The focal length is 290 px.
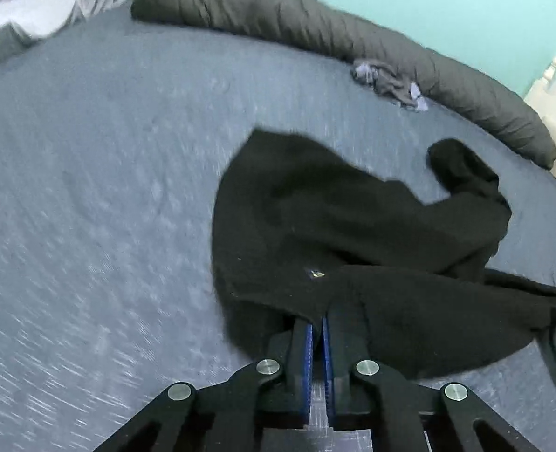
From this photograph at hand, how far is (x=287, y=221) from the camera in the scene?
0.814 ft

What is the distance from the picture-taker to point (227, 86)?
1.418 ft

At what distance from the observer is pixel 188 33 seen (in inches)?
22.36

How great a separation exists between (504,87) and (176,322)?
1.386m

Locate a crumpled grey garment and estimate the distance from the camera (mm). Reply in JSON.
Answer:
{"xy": [389, 84], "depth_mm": 619}

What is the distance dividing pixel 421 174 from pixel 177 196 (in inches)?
14.98

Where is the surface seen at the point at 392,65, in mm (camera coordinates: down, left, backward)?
(-465, -313, -689)

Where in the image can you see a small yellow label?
[314, 273]

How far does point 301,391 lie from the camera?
0.069 metres

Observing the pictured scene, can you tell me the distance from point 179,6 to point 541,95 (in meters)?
1.564

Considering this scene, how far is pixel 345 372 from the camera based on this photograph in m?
0.073

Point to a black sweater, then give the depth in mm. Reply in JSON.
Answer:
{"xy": [361, 214], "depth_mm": 252}

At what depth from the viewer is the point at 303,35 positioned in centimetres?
63.0

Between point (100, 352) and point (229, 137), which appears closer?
point (100, 352)

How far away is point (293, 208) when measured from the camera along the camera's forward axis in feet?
0.847

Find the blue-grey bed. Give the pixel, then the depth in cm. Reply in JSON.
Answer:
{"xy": [81, 195], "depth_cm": 21.9}

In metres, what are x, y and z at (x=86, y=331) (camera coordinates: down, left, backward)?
(0.069, 0.133, -0.155)

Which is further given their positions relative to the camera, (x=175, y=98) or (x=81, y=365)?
(x=175, y=98)

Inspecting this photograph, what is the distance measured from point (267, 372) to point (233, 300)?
139 mm

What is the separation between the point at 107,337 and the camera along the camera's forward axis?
15.9cm

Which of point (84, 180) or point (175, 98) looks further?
point (175, 98)

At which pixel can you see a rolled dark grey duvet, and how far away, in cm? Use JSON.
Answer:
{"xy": [314, 23], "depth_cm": 61.3}
